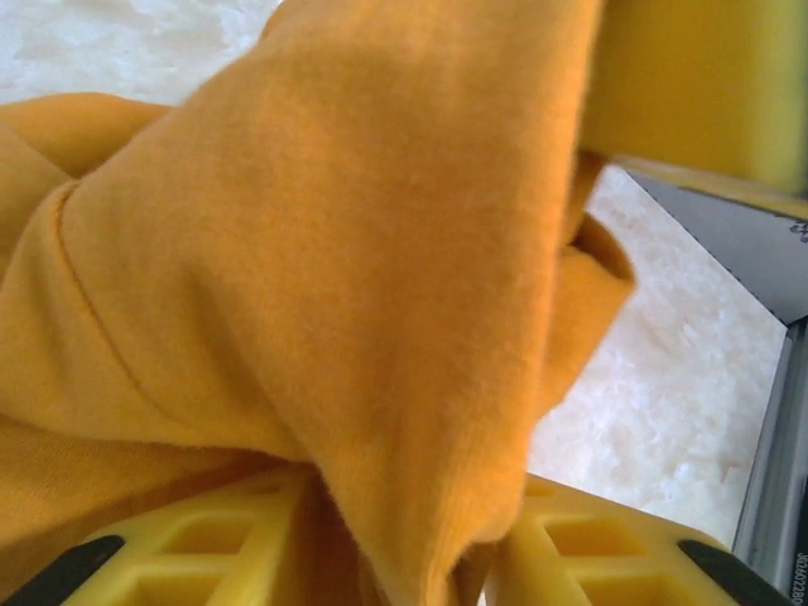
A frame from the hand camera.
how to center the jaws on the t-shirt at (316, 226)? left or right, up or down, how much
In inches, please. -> Slide 0.4 inches left and 2.1 inches up.
